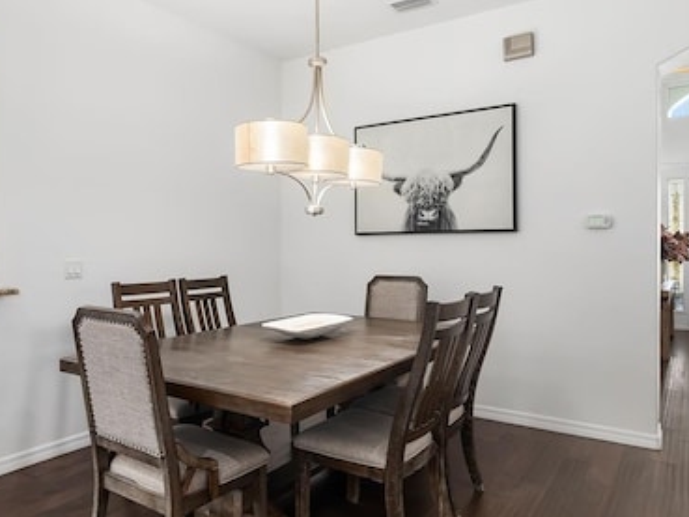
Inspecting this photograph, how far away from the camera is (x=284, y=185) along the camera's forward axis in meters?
5.12

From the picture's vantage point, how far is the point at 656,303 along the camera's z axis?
3.84 meters

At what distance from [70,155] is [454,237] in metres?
2.67

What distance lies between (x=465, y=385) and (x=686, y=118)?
24.6ft

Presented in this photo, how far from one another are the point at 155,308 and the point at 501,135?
101 inches

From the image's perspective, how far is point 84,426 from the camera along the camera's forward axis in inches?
132

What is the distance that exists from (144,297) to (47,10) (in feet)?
5.58

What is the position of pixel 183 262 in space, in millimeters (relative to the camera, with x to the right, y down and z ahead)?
(-1150, 26, 4090)

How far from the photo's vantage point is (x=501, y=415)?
4.26 m

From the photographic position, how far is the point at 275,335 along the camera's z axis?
2997 mm

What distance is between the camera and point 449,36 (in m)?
4.40

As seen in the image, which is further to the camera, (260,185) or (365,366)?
(260,185)

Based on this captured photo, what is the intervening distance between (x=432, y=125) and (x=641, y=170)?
133cm

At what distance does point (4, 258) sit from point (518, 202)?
10.6 feet

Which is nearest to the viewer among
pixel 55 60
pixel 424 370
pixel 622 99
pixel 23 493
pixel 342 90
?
pixel 424 370

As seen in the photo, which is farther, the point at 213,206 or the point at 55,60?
the point at 213,206

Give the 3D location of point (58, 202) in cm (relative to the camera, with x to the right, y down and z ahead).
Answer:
(-162, -32, 315)

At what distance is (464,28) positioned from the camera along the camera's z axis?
4.35 meters

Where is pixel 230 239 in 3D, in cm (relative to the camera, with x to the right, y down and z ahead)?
(-90, -15, 454)

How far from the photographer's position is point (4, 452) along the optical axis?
2851mm

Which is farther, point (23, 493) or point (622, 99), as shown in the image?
point (622, 99)

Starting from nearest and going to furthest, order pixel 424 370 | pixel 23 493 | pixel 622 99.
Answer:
1. pixel 424 370
2. pixel 23 493
3. pixel 622 99

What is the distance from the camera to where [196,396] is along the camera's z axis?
6.27ft
